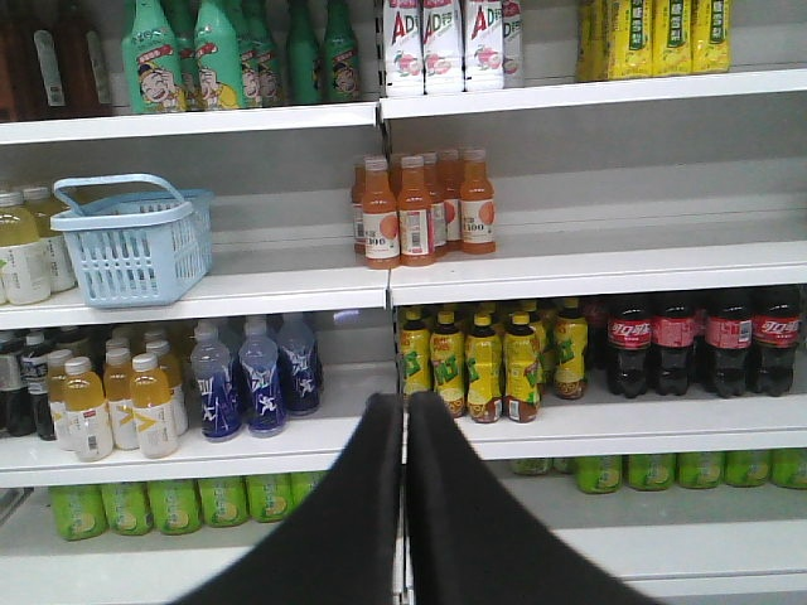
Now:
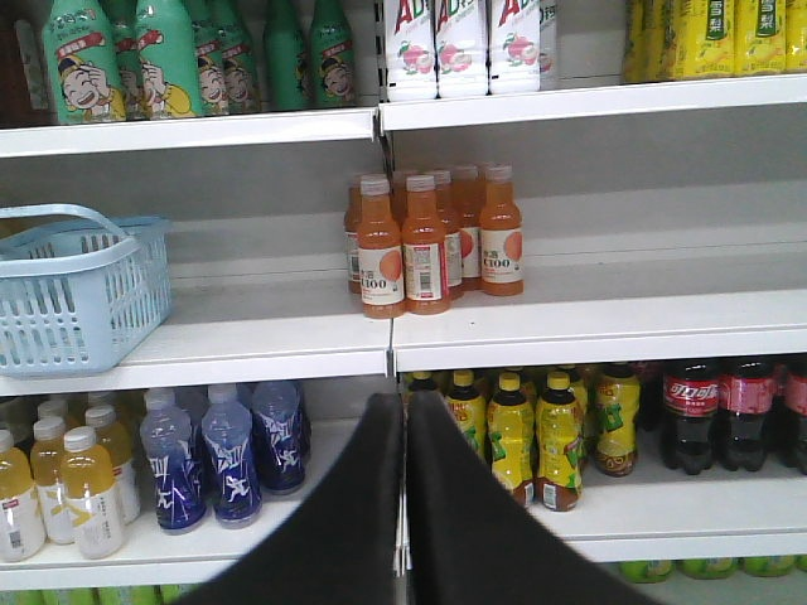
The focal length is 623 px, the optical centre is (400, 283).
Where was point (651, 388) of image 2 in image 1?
[600, 335]
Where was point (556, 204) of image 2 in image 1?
[525, 183]
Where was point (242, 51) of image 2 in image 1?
[271, 57]
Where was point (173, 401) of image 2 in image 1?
[216, 336]
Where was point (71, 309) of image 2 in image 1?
[147, 254]
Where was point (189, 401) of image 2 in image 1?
[228, 338]
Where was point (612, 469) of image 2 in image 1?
[566, 393]
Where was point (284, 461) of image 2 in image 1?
[302, 388]
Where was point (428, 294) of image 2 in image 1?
[418, 250]
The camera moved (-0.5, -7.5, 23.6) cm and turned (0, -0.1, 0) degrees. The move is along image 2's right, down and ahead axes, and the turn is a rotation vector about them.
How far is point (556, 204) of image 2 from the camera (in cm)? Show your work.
Match in image 1: (525, 183)
Lens distortion: small
Without the rotation = (525, 183) rotated by (0, 0.1, 0) degrees = (526, 183)
Shift in x = 526 - 556 = -30 px
Pixels from centre = 526 - 400 = 126 px
Depth = (focal length × move right - pixels from centre × move ahead) / shift = (623 × (-0.5) - 126 × 23.6) / (-30) = (-311.5 - 2973.6) / (-30) = -3285.1 / (-30) = 109.5 cm
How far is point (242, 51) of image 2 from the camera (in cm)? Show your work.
Match in image 1: (271, 57)
Lens distortion: small
Without the rotation = (271, 57) rotated by (0, 0.1, 0) degrees = (272, 57)
Shift in x = 272 - 242 = 30 px
Pixels from centre = 272 - 400 = -128 px
Depth = (focal length × move right - pixels from centre × move ahead) / shift = (623 × (-0.5) - (-128) × 23.6) / 30 = (-311.5 - (-3020.8)) / 30 = 2709.3 / 30 = 90.3 cm
